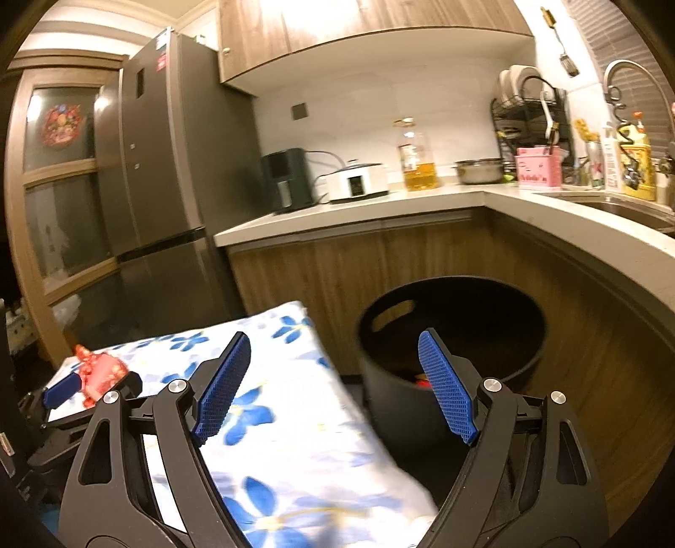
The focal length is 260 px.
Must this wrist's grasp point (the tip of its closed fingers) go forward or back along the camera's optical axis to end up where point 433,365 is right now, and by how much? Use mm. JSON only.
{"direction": "back", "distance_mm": 30}

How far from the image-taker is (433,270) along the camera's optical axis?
0.818m

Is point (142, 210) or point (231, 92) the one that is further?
point (231, 92)

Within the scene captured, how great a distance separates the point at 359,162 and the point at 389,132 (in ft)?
0.761

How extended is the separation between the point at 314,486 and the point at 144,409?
187mm

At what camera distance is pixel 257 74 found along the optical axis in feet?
3.077

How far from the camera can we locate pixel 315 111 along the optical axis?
1212 mm

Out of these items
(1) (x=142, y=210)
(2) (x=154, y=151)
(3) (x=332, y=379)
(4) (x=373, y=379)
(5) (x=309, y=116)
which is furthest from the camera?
(5) (x=309, y=116)

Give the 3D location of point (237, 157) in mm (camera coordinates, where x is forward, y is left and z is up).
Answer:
(1111, 474, 539)

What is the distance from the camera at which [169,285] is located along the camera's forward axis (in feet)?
3.053

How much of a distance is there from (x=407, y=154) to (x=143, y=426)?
1.156 metres

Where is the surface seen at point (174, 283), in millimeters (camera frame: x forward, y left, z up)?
(918, 664, -66)

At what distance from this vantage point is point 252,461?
19.4 cm

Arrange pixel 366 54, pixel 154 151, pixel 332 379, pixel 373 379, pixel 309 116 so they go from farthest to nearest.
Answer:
pixel 309 116 → pixel 366 54 → pixel 154 151 → pixel 332 379 → pixel 373 379

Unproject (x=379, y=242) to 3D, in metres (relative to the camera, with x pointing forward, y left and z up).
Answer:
(0.827, -0.146, 0.083)

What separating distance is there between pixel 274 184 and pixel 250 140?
1.227 feet

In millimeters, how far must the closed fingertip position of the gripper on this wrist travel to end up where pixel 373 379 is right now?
119

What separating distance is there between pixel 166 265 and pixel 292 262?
54.2 centimetres

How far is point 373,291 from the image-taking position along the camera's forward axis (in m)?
0.888

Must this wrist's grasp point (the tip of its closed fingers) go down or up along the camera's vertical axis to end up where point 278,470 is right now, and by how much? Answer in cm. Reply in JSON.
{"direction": "down", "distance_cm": 15.7}

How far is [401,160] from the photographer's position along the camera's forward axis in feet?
3.394

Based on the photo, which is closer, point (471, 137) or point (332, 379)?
point (332, 379)

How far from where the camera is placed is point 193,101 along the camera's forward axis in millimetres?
775

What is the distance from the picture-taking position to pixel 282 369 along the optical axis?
0.356m

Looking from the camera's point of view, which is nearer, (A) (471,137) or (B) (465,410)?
(B) (465,410)

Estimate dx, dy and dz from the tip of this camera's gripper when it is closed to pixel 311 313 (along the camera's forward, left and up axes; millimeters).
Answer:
(844, 90, -137)

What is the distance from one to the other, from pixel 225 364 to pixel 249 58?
1.310 metres
